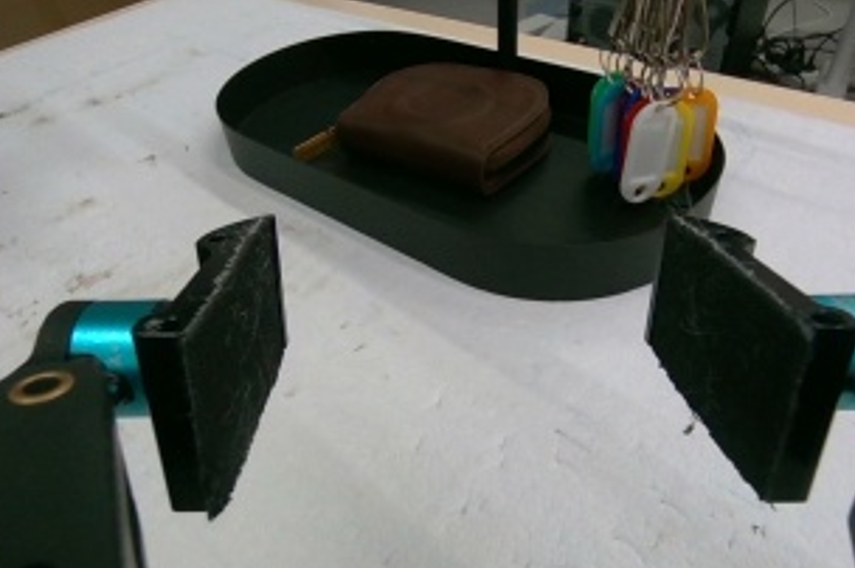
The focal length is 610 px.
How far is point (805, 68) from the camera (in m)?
1.715
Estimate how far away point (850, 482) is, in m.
0.184
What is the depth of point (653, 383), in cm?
21.8
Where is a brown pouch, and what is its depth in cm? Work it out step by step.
Position in the image: (451, 119)
Edge pixels: (367, 91), (546, 148)
Size in pixels = √((546 − 367)² + (148 − 91)²) = 188 px
True size ≈ 10.7 cm
Depth = focal length × true size ÷ size in pixels = 610 × 10.7 ÷ 188 = 34.7 cm
